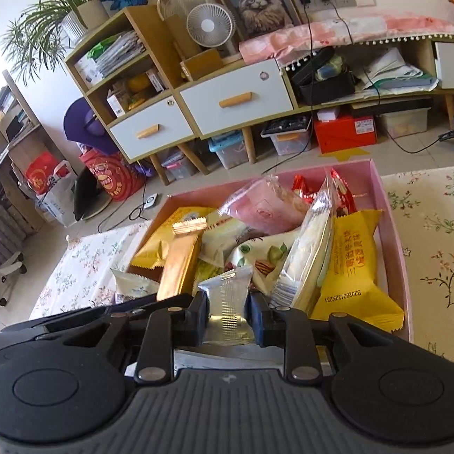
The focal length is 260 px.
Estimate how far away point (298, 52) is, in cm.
64.4
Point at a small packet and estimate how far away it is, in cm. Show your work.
Position in the image: (268, 207)
Endpoints: (254, 228), (277, 177)
Apparent span = √((277 - 254)² + (228 - 177)²) = 56 px
Actual span ≈ 4.3 cm
Depth = focal length × actual span / apparent span = 260 × 4.3 / 56 = 20.0 cm
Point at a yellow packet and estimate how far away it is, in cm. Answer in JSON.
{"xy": [349, 289], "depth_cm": 14.9}
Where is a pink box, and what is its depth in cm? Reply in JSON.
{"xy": [363, 177], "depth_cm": 24.0}
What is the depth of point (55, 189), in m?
1.32
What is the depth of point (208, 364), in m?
0.17
